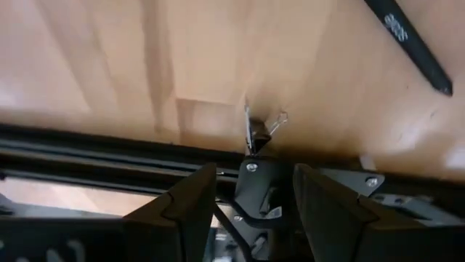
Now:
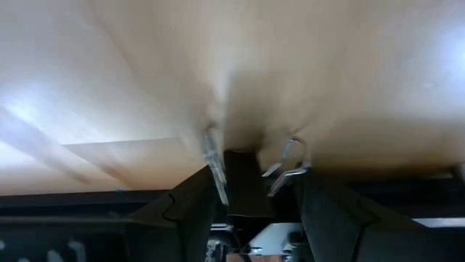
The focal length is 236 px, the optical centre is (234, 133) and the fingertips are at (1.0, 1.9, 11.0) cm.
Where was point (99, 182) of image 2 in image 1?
[167, 134]
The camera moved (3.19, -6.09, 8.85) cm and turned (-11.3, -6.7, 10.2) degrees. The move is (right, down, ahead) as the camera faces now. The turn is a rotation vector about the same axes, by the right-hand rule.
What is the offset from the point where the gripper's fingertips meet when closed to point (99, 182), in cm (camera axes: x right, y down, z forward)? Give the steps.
Match in image 1: (167, 134)
Lens distortion: small
Without the rotation = (167, 134) rotated by (11.3, 6.7, -10.2) degrees = (192, 97)
Disparity in x = 192 - 99 = 93 px
Pixels from centre = 192 - 234 = -42 px
Depth = (focal length × move right - pixels from centre × move ahead) / disparity = (236 × 3.19 - (-42) × 8.85) / 93 = (752.84 - (-371.7)) / 93 = 1124.54 / 93 = 12.1 cm
Right of the camera = (x - centre x) × depth / focal length = (99 - 234) × 12.1 / 236 = -6.9 cm
Down from the camera = (y - centre y) × depth / focal length = (182 - 133) × 12.1 / 236 = 2.5 cm
Offset = (right, down, depth) - fingertips = (-6.9, 2.5, 12.1) - (1.0, 1.9, 11.0) = (-7.9, 0.6, 1.1) cm
Between the fingers? no
